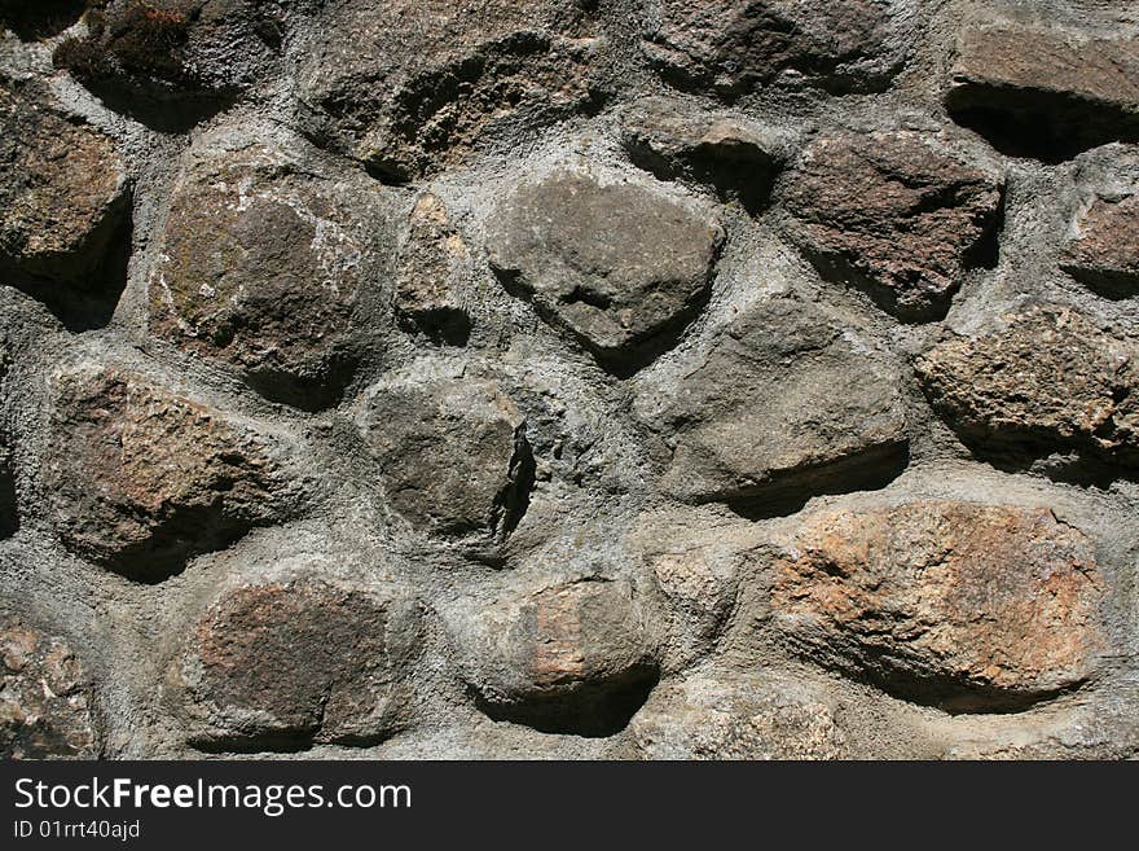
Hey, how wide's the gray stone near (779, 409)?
22 cm
